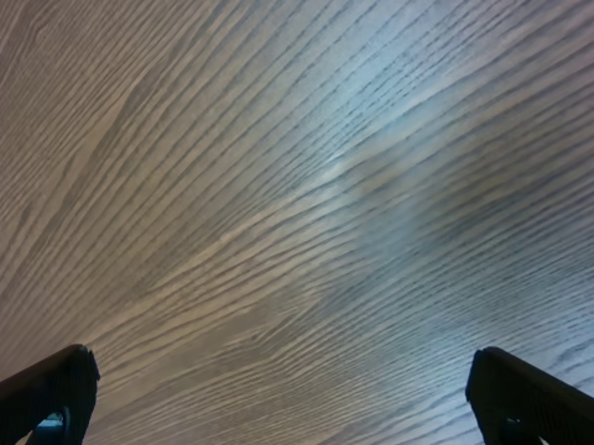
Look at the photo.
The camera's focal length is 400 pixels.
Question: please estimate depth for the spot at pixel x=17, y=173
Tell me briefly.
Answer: Looking through the camera, the spot at pixel x=17, y=173 is about 32.8cm away.

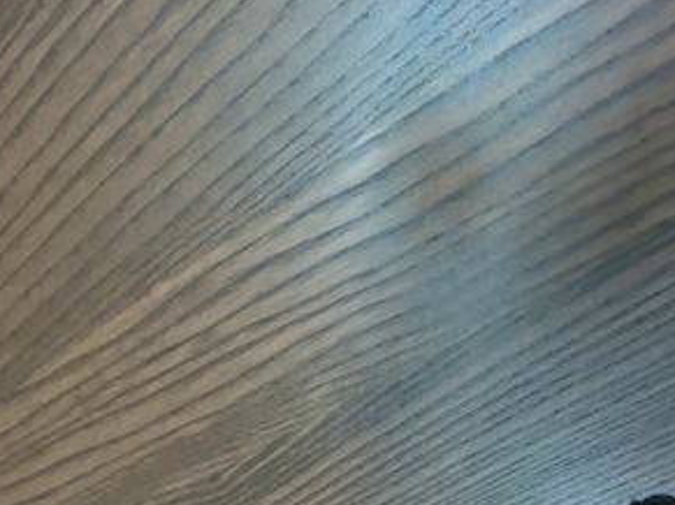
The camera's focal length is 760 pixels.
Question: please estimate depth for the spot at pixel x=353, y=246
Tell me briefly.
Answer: Looking through the camera, the spot at pixel x=353, y=246 is about 25.4cm away.

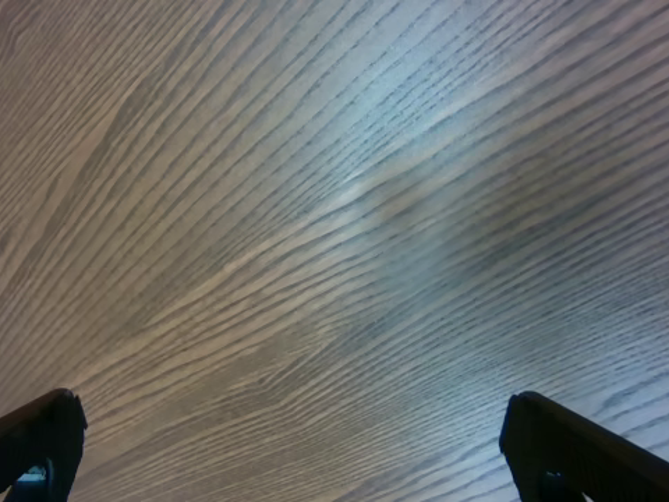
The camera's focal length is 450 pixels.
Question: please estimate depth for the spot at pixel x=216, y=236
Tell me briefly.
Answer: Looking through the camera, the spot at pixel x=216, y=236 is about 27.4cm away.

